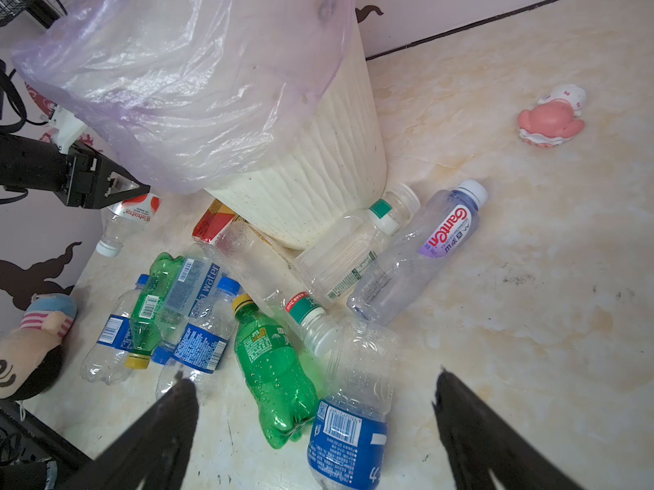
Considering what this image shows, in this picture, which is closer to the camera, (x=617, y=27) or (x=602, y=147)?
(x=602, y=147)

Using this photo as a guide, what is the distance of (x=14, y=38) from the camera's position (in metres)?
0.539

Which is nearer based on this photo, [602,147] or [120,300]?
[602,147]

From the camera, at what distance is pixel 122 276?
22.28 inches

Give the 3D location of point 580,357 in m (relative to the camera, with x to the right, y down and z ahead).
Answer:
(0.214, 0.088, 0.243)

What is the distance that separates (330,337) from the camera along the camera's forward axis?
0.292m

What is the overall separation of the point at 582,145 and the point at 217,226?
0.475 m

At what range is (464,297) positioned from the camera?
29.6 centimetres

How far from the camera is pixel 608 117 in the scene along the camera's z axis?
31.2 centimetres

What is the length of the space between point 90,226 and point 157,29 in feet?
2.536

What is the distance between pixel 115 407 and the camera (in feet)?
1.384

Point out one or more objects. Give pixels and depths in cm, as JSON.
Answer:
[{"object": "blue-labelled bottle", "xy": [348, 436], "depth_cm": 23.1}]

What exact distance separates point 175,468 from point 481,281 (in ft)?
0.979

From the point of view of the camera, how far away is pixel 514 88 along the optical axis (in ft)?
1.235

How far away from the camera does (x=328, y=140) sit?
0.252m

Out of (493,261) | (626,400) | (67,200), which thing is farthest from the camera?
(67,200)

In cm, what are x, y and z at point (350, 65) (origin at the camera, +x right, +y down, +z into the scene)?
(2.0, -14.5, 23.4)

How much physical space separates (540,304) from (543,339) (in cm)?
2.9
